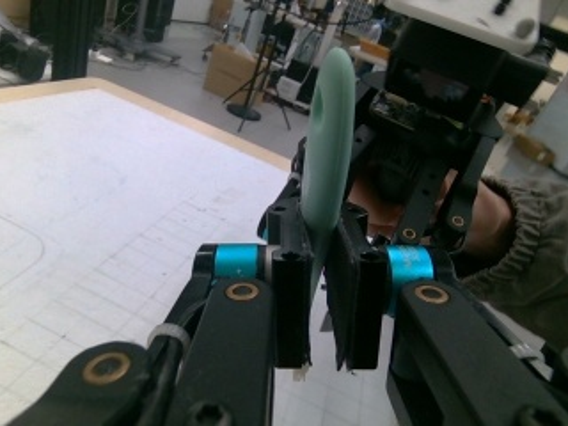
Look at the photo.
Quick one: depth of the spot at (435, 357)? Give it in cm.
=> 5.8 centimetres, roughly.
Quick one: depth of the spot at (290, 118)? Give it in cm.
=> 320.6 centimetres, roughly.
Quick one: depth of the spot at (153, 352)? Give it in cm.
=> 6.1 centimetres, roughly.
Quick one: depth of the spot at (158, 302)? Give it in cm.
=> 27.9 centimetres, roughly.
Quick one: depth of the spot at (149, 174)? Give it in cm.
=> 42.6 centimetres, roughly.
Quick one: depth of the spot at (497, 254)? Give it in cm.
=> 26.7 centimetres, roughly.
